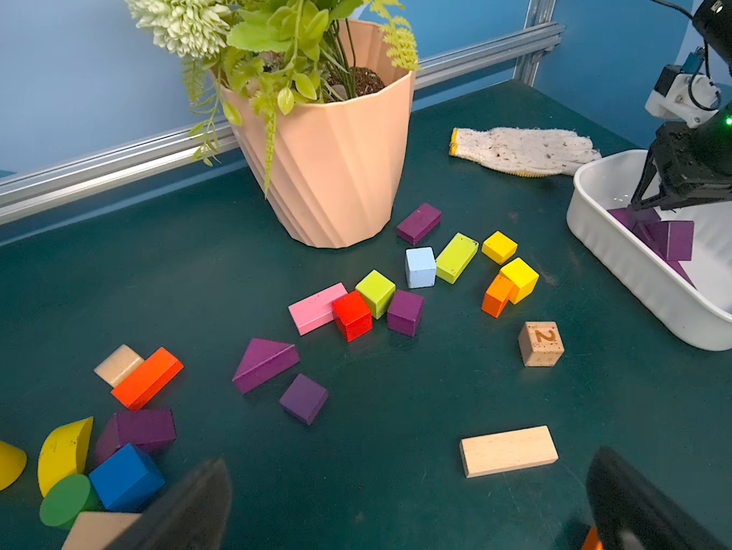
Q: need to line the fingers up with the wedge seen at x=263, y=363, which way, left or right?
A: left
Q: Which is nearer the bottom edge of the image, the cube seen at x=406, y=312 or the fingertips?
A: the fingertips
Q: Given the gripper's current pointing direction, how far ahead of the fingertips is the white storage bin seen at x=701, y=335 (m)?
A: roughly 0.215 m
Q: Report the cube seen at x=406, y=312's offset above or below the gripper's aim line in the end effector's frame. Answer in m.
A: down 0.115 m
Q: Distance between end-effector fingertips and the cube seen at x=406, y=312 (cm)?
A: roughly 25.2 cm
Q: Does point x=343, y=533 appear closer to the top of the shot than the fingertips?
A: no
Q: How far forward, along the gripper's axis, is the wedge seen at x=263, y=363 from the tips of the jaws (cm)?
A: roughly 17.9 cm
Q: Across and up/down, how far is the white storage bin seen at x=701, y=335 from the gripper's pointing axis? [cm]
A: right 28.5 cm / down 13.3 cm
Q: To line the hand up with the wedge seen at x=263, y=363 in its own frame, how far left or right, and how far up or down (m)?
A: left 0.123 m / down 0.132 m
